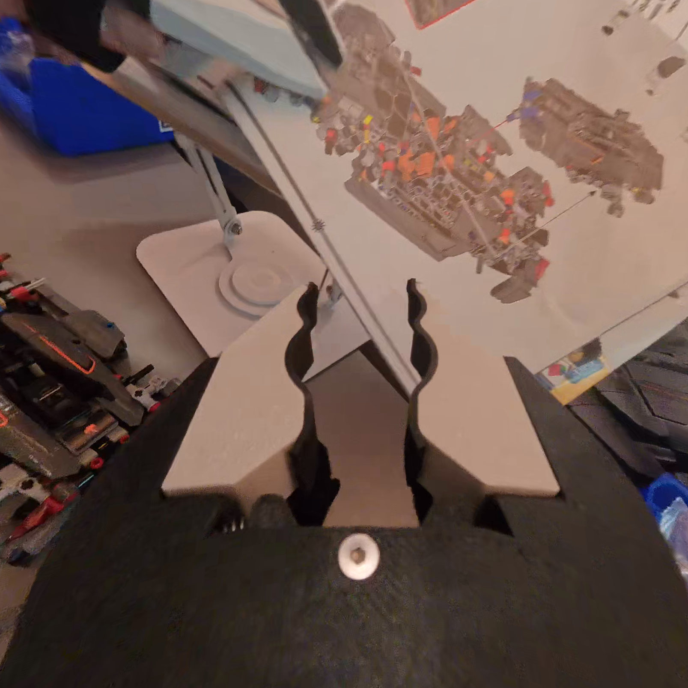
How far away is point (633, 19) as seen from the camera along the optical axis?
164 millimetres

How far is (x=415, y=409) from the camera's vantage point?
3.09 inches

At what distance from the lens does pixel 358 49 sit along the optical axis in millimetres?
150

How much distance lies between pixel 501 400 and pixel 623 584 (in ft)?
0.119

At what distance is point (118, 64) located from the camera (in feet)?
0.440

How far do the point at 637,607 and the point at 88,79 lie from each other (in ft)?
1.757

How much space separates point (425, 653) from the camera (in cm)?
4.4

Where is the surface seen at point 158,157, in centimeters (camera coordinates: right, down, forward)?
(-24.1, -24.7, 44.8)

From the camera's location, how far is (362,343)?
0.353m

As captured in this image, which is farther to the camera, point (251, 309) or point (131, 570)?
point (251, 309)

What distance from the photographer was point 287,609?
0.157ft

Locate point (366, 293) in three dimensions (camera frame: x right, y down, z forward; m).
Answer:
(0.012, -0.026, 0.169)

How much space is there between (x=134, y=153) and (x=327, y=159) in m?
0.415

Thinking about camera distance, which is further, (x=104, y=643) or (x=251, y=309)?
(x=251, y=309)

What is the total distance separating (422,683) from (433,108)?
19.6 centimetres

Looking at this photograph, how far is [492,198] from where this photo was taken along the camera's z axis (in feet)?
0.546

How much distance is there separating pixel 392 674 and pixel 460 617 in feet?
0.034

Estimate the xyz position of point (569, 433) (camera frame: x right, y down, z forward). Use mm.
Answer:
(48, 18, 71)

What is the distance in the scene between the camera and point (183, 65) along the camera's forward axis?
0.140m
